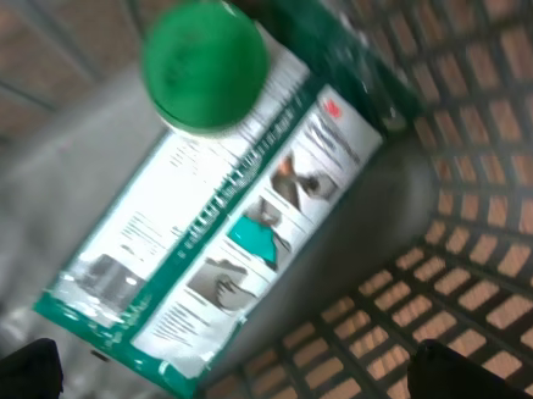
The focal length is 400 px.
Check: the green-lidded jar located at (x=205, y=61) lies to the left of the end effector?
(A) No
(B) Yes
B
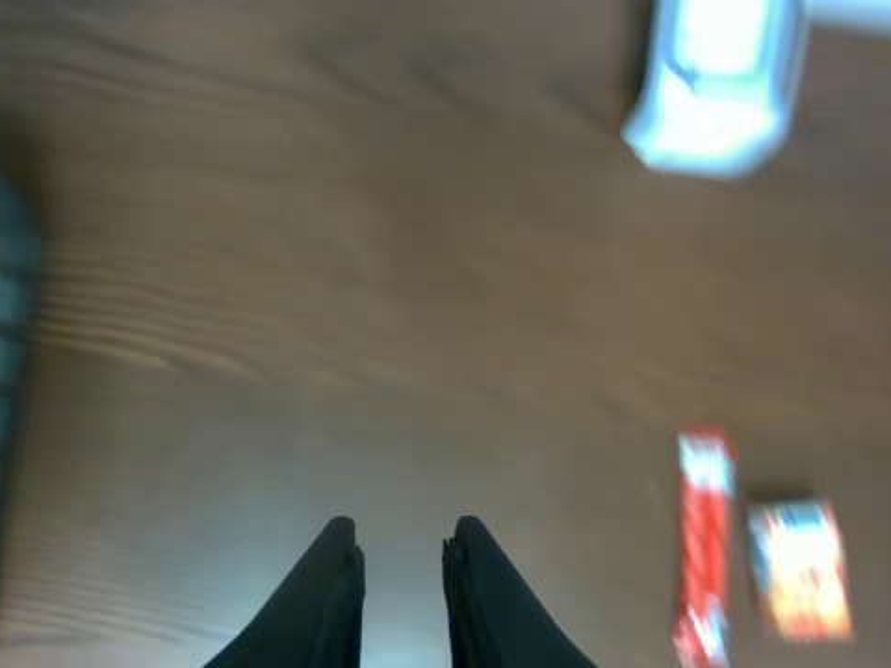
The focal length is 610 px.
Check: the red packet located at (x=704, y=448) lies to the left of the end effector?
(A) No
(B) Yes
A
